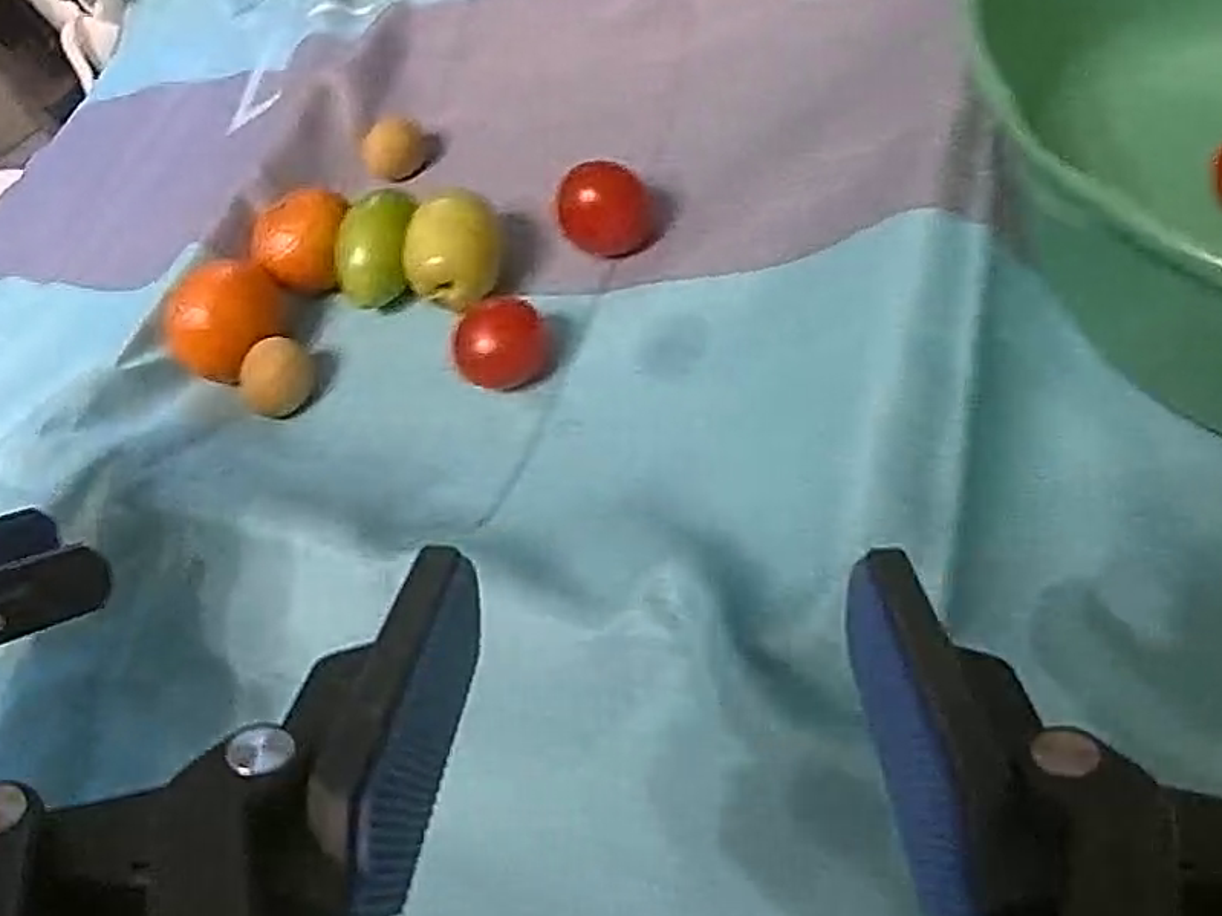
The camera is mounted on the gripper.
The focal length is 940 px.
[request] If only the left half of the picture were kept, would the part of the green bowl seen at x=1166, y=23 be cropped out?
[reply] Yes.
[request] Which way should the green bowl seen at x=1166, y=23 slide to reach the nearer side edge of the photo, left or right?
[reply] Right.
